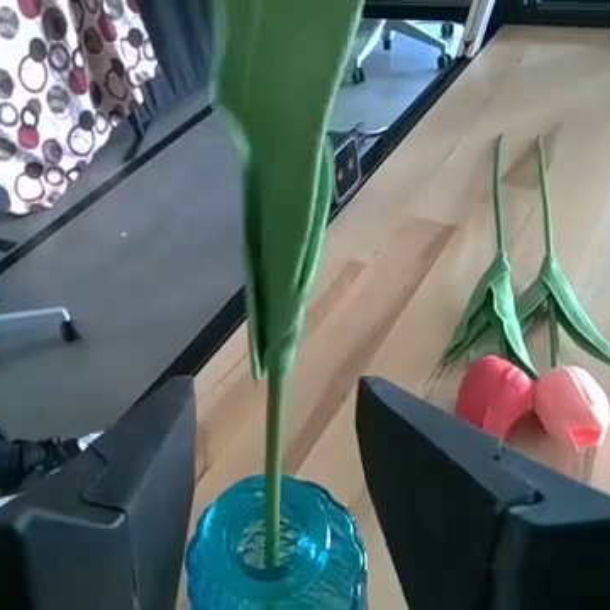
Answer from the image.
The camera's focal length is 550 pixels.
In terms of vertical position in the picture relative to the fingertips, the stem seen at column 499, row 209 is further up.
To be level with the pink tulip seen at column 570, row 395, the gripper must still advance 148 millimetres.
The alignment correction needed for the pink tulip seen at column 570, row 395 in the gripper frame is 158 millimetres to the right and 85 millimetres down.
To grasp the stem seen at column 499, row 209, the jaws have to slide right.
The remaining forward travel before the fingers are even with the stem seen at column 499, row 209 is 339 millimetres.
